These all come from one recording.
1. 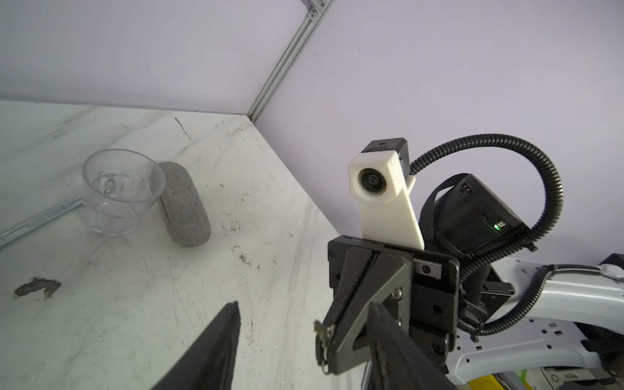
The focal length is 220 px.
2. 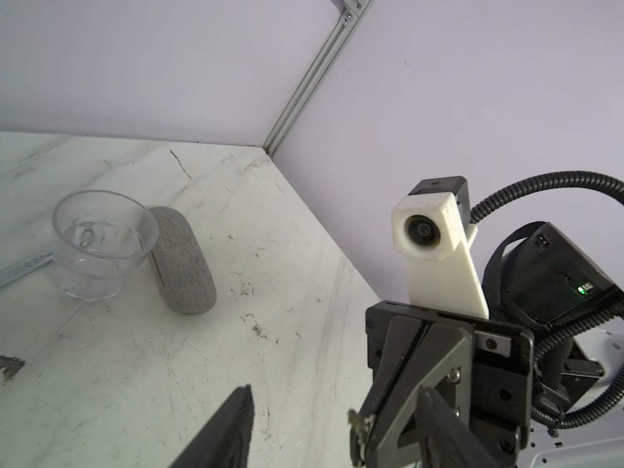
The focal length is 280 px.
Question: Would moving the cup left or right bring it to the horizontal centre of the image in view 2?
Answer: Right

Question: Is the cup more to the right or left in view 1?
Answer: Left

